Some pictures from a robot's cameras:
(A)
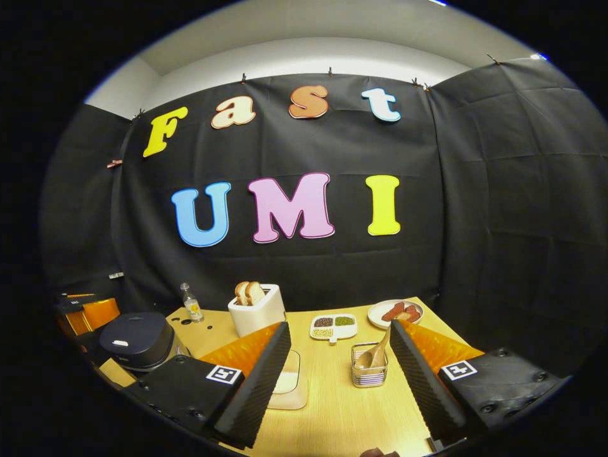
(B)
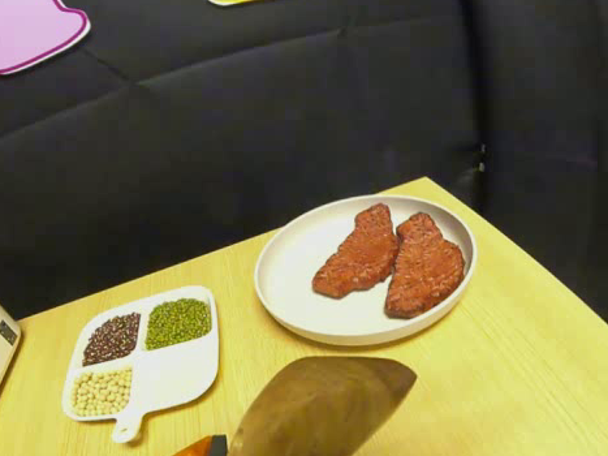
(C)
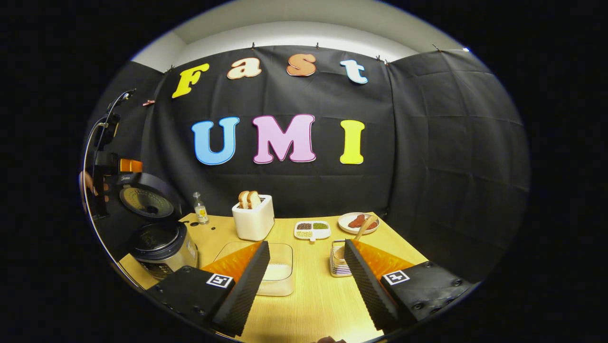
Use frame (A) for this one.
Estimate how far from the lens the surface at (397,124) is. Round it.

Roughly 88 cm.

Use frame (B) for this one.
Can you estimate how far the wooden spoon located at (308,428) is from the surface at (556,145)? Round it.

Roughly 75 cm.

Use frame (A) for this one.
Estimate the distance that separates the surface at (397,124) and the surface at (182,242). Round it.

Roughly 131 cm.

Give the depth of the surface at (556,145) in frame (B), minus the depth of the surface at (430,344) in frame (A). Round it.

56 cm.

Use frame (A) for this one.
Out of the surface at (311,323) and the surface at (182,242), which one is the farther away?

The surface at (182,242).

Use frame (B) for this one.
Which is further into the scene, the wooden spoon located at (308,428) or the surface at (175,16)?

The surface at (175,16).

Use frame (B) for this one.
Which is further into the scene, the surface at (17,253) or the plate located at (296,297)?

The surface at (17,253).

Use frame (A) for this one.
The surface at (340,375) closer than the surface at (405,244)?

Yes.

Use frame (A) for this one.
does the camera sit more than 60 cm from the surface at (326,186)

Yes.

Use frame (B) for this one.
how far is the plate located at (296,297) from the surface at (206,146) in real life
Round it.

Roughly 32 cm.

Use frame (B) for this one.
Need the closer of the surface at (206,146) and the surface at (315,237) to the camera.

The surface at (315,237).

